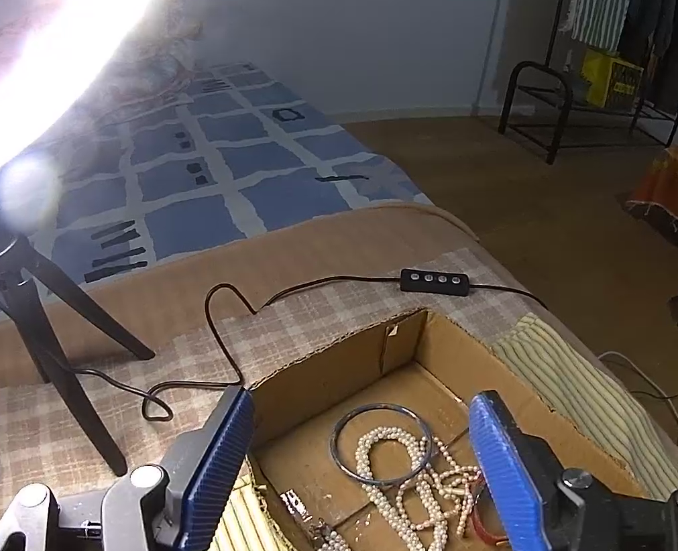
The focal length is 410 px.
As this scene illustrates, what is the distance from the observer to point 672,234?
115.7 centimetres

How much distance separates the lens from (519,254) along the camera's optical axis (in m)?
1.042

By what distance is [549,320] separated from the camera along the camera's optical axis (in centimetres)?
39.9

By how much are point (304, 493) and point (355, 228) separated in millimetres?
319

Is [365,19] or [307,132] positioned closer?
[307,132]

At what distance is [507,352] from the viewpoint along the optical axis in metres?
0.339

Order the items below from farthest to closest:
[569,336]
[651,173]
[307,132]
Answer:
[651,173], [307,132], [569,336]

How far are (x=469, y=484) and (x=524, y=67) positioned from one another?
176.2 cm

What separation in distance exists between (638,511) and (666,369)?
987 mm

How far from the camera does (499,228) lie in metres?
1.130

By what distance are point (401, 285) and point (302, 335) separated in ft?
0.372

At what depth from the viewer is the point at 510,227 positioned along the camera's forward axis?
113.8 cm

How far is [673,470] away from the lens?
24.4 cm

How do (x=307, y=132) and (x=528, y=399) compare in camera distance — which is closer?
(x=528, y=399)

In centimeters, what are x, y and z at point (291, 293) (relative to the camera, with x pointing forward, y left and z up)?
(39.5, 4.6, -1.7)

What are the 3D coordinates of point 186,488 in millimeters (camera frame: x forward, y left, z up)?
(70, 31, -42)

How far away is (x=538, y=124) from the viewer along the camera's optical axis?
1.855 meters

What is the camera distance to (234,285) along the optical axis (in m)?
0.401

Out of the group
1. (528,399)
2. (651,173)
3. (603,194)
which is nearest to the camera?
(528,399)

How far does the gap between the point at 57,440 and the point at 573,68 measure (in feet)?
7.855

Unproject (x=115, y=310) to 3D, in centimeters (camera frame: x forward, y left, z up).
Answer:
(36.6, 22.1, -3.3)

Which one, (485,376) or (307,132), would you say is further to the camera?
(307,132)

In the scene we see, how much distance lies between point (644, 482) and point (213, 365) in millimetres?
378
